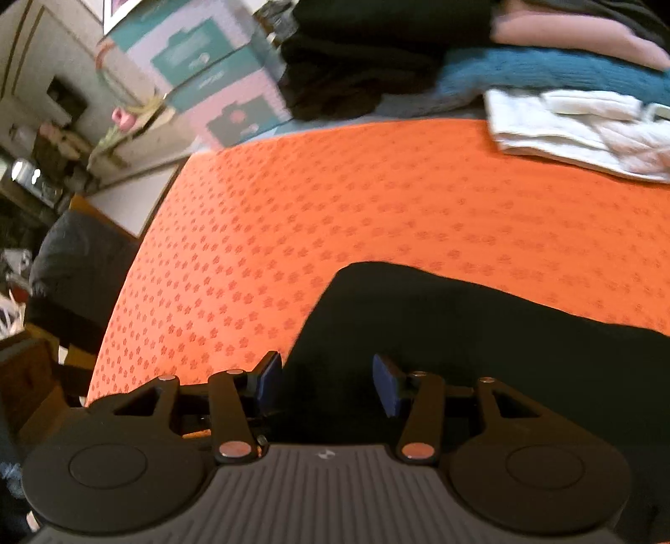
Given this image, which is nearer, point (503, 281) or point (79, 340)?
point (503, 281)

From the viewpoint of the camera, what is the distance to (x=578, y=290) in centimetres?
19.3

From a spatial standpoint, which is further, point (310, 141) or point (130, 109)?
point (130, 109)

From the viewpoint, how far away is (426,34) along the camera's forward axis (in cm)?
21.5

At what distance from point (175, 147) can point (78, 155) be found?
207.3cm

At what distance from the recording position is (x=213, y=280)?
35.6cm

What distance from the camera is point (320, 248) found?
0.312 metres

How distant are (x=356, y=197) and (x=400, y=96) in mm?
144

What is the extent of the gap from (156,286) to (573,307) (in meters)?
0.491

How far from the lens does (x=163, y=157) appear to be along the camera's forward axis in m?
2.473

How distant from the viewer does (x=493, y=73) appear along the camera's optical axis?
22.5 cm

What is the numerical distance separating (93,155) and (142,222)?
1830 millimetres

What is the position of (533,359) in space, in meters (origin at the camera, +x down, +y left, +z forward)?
(0.047, -0.129, 0.159)

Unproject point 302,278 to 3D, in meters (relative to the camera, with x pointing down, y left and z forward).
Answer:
(-0.006, 0.023, 0.305)

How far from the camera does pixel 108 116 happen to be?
2471 mm

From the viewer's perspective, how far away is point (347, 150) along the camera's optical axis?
1.178 feet

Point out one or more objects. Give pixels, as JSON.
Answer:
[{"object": "black garment", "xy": [482, 335]}]

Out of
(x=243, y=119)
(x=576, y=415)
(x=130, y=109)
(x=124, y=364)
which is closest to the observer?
(x=576, y=415)
